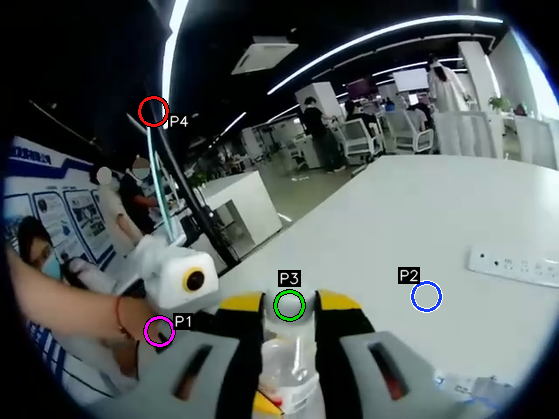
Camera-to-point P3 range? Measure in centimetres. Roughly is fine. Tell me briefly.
Close to 10cm.
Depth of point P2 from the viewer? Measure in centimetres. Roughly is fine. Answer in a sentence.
The depth is 18cm.
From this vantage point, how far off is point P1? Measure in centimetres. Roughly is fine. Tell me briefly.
About 11cm from the camera.
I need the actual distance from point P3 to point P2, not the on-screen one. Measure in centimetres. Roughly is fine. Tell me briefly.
Roughly 22cm.
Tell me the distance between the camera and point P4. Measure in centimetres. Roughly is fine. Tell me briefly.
About 34cm from the camera.
